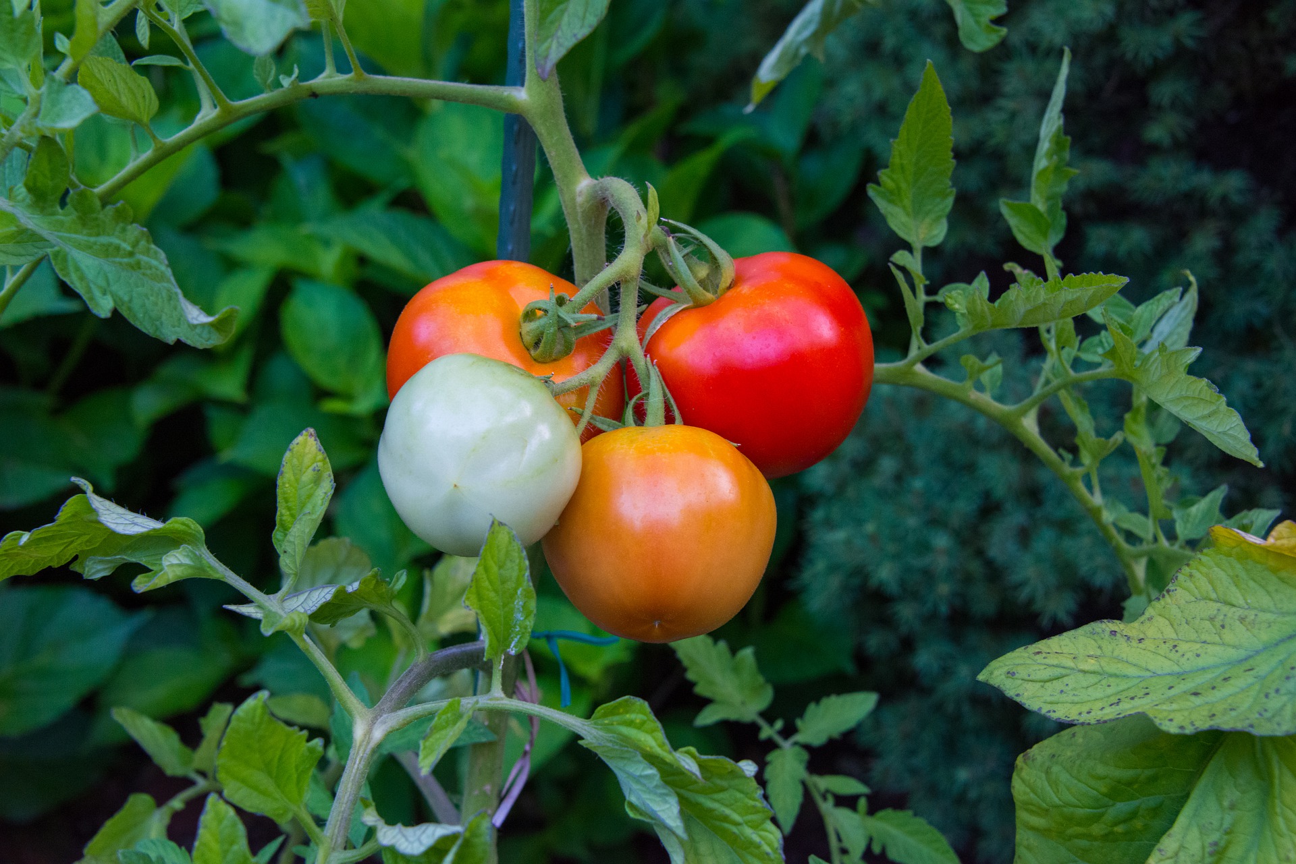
Given 57 cm, is the ripening tomato cluster at pixel (632, 478) nearer the camera than that?
yes
From the camera's point of view, is the orange tomato at pixel (494, 330) or the unripe white tomato at pixel (477, 452) farther away?
The orange tomato is more distant.
Guess how far the red tomato at pixel (770, 361) is from the lens. Use centimetres. No need to be exact.
It's about 41 cm away.
Give an estimate of the distance between the unripe white tomato at pixel (477, 452) and the orange tomato at pixel (494, 330). Use centimetres. No need to be exact.
Close to 6 cm.
Does pixel (3, 210) fall at a range of less than 50 cm from the camera?
yes
